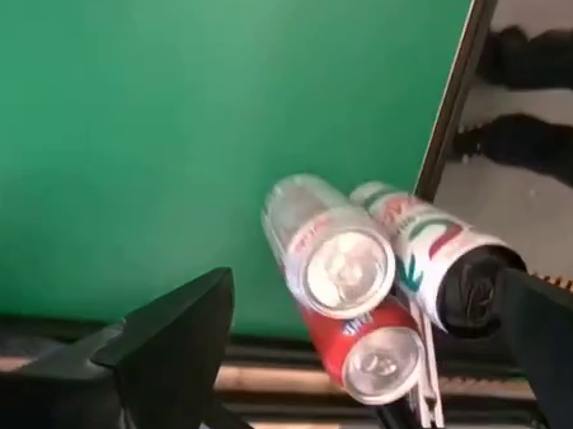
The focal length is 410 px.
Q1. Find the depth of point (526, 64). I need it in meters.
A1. 1.07 m.

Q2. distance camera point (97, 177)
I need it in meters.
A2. 0.30 m.

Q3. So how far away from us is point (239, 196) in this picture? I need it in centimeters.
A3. 32 cm.

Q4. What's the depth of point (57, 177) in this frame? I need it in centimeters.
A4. 29 cm.

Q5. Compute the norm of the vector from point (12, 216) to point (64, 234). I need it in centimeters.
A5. 3 cm.

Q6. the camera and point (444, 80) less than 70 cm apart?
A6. Yes.

